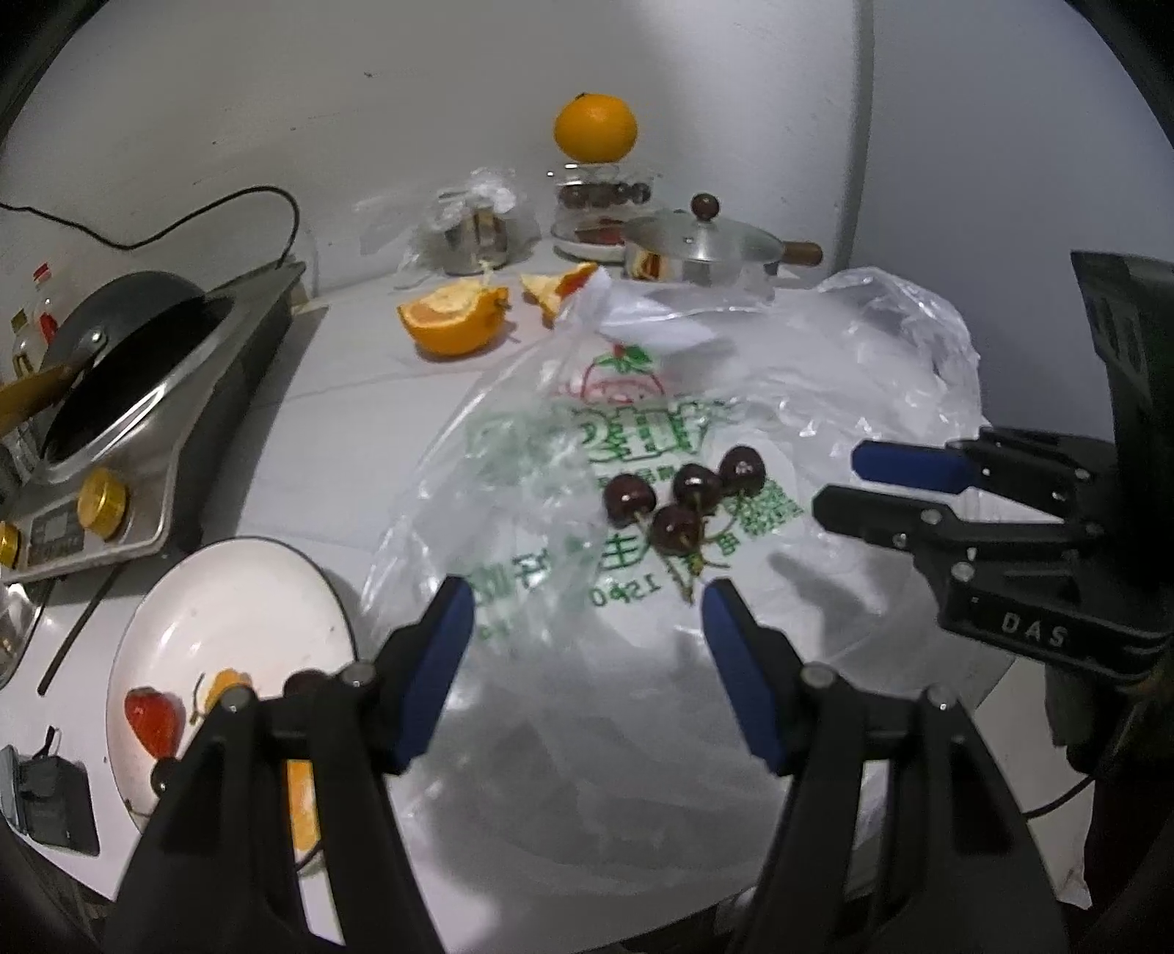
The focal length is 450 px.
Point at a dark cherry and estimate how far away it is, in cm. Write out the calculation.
Pixel: (629, 498)
Endpoints: (605, 510), (650, 484)
Apparent size = √((650 − 605)² + (510 − 484)²) = 52 px
Real size ≈ 2.7 cm
Depth = focal length × real size / apparent size = 450 × 2.7 / 52 = 23.4 cm
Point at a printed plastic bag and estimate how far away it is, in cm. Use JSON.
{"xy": [588, 759], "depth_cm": 15.3}
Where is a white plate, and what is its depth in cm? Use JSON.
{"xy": [246, 604], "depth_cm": 18.9}
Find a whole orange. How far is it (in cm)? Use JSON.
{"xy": [593, 127], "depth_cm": 37.9}
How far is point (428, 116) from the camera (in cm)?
41.5
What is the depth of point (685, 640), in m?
0.190
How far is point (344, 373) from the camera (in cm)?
36.3
